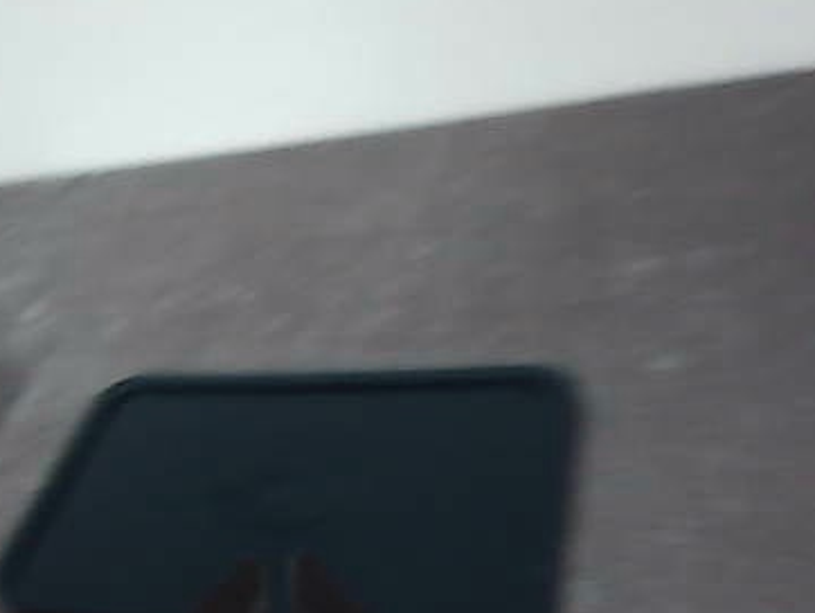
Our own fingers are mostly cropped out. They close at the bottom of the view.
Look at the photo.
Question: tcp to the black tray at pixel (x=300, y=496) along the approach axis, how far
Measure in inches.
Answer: 12.3 in.

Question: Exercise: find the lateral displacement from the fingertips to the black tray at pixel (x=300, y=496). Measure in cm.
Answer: Right 1.3 cm.

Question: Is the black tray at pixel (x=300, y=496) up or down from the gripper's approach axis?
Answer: Down.

